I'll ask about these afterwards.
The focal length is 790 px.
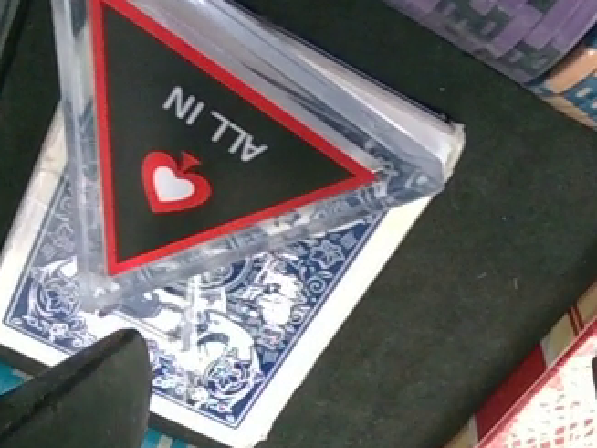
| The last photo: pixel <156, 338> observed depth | 6.6 inches. |
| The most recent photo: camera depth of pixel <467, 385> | 6.7 inches. |
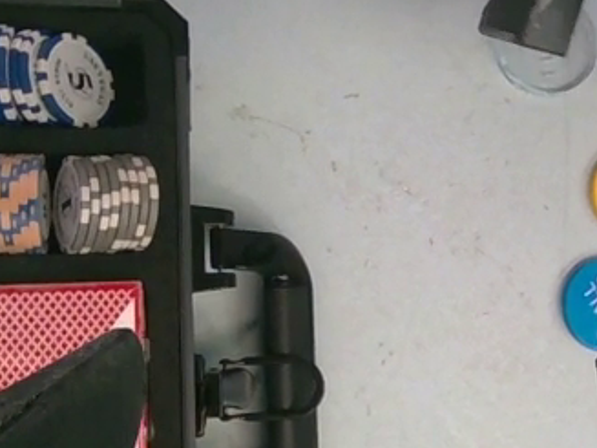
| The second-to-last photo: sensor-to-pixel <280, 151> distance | 5.1 inches. |
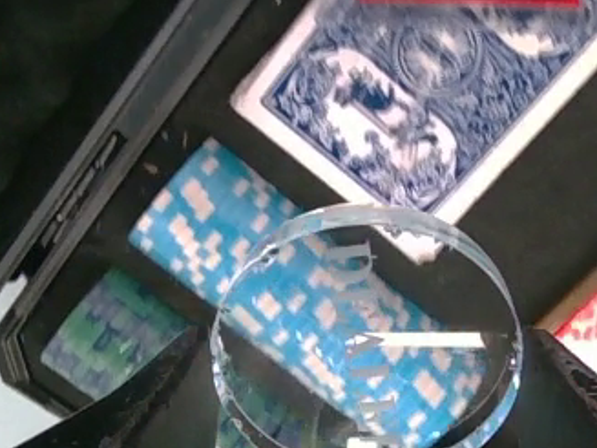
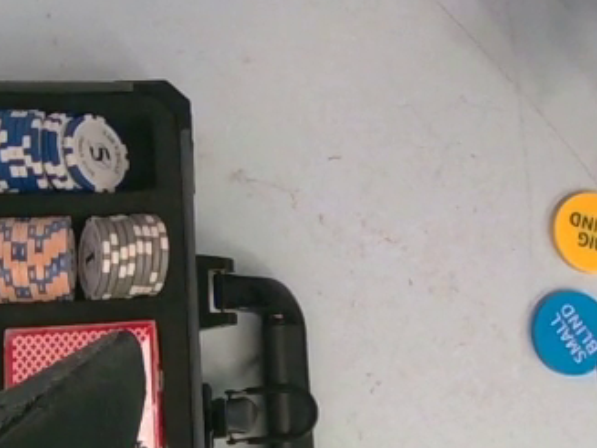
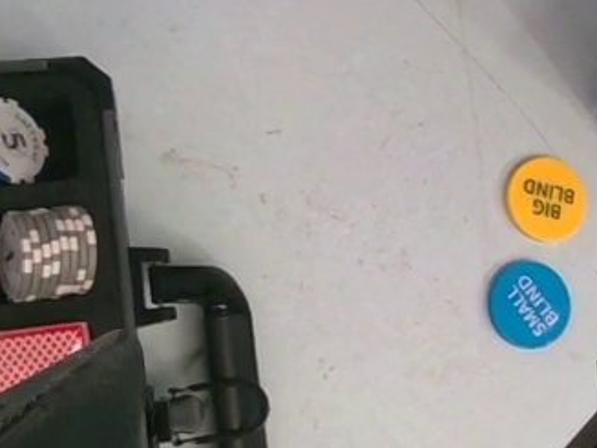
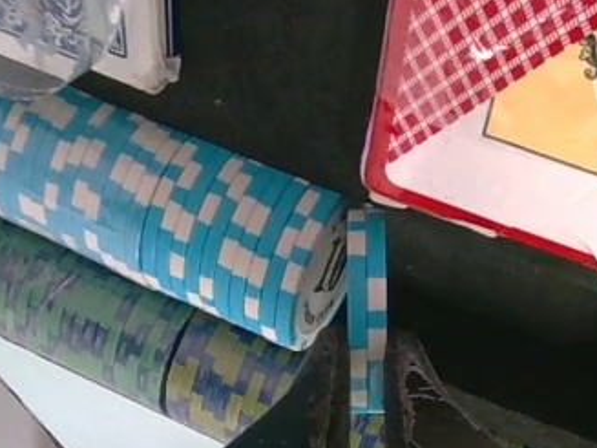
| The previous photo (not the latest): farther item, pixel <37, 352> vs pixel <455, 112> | Pixel <455, 112>. |
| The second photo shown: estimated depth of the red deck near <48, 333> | 12.3 inches. |
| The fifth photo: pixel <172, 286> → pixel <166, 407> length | 2.2 inches. |
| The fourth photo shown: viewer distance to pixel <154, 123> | 15.9 inches. |
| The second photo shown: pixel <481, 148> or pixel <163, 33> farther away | Pixel <481, 148>. |
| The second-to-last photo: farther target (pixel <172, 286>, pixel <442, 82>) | Pixel <442, 82>. |
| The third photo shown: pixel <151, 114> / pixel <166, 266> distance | 1.7 inches. |
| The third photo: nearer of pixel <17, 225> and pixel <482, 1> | Pixel <482, 1>. |
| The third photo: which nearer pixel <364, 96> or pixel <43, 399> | Pixel <364, 96>. |
